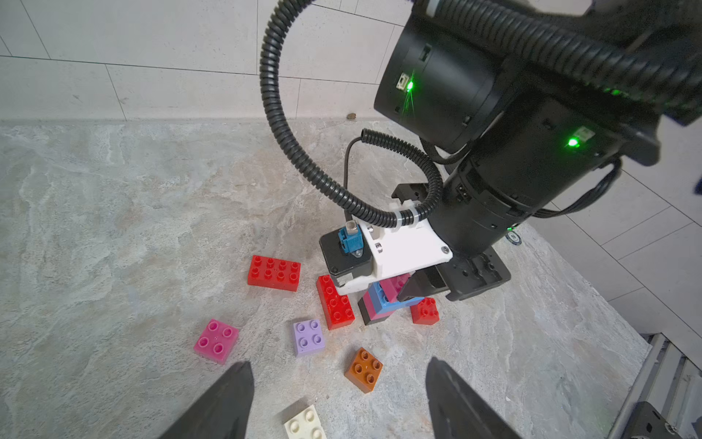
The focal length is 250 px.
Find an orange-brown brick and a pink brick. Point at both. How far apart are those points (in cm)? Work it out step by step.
Orange-brown brick: pixel (362, 374), depth ≈ 27.0 cm
Pink brick: pixel (218, 339), depth ≈ 24.9 cm
Offset across the image ≈ 15.4 cm
Depth offset = 27.0 - 24.9 = 2.1 cm
Straight-line distance = √(offset across the image² + depth offset²) = √(15.4² + 2.1²) = 15.5 cm
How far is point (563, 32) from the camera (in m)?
0.094
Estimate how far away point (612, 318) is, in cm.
47.6
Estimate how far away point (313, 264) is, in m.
0.349
